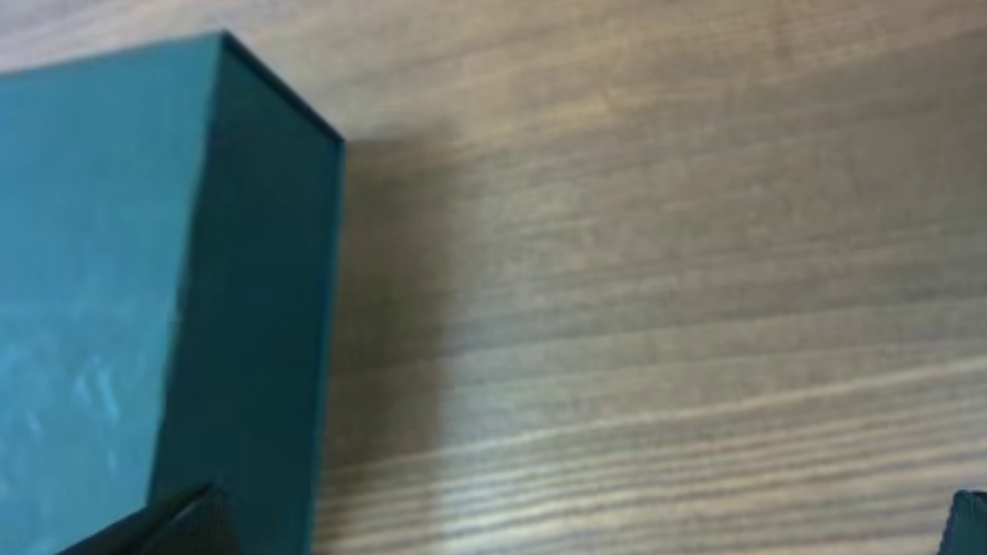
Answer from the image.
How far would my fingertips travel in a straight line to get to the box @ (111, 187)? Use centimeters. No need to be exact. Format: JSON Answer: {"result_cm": 22}
